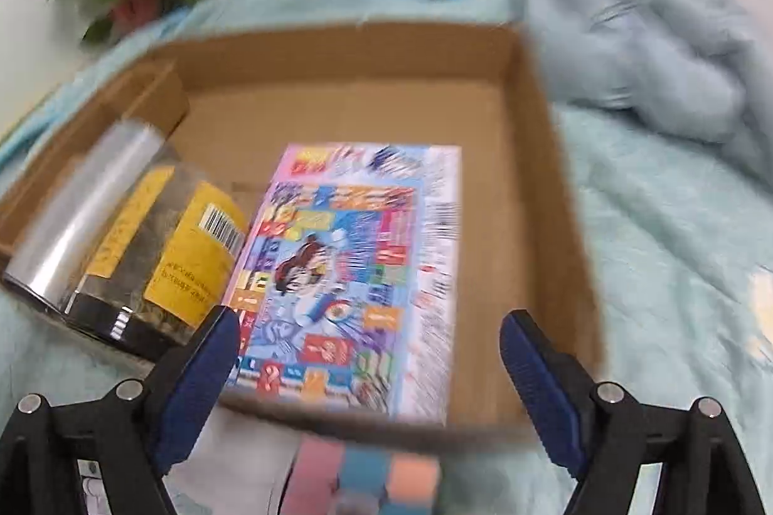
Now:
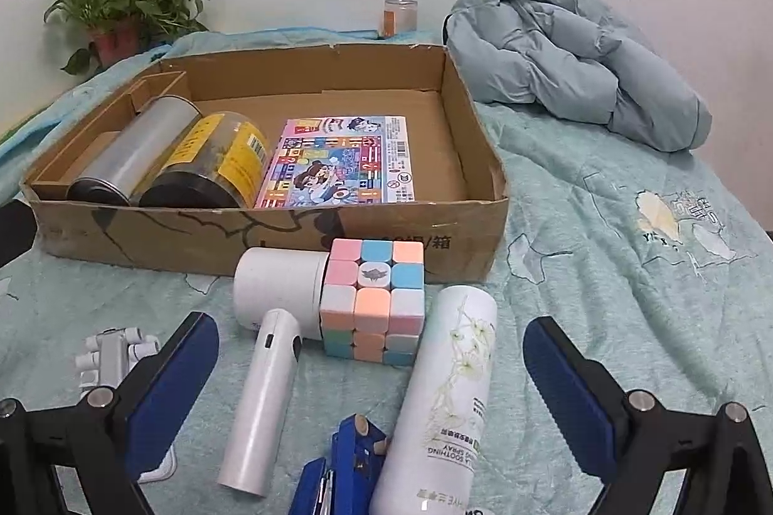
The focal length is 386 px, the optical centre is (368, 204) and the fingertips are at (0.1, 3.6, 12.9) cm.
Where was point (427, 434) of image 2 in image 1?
out of view
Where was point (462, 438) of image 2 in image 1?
out of view
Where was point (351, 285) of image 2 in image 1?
out of view
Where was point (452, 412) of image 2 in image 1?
out of view
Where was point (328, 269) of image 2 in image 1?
[289, 487]
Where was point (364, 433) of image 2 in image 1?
out of view
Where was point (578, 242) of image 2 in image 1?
[675, 390]
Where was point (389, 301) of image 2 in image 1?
out of view
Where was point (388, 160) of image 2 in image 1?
[420, 245]
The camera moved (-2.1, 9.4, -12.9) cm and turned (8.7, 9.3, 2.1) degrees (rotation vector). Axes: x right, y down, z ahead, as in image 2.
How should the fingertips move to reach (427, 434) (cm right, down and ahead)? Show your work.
Same point in image 1: out of view, so can't triangulate
Estimated depth ≈ 15.5 cm
Right of the camera ≈ 2.7 cm
Down from the camera ≈ 10.7 cm
From the fingertips = (right, down, depth) - fingertips = (2.7, 10.7, 15.5) - (0.1, 3.6, 12.9) = (2.6, 7.1, 2.6) cm
Is that point where the fingertips would close? no
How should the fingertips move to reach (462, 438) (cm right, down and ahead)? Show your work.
Same point in image 1: out of view, so can't triangulate
Estimated depth ≈ 15.4 cm
Right of the camera ≈ 4.4 cm
Down from the camera ≈ 11.0 cm
From the fingertips = (right, down, depth) - fingertips = (4.4, 11.0, 15.4) - (0.1, 3.6, 12.9) = (4.3, 7.4, 2.5) cm
Is that point where the fingertips would close? no
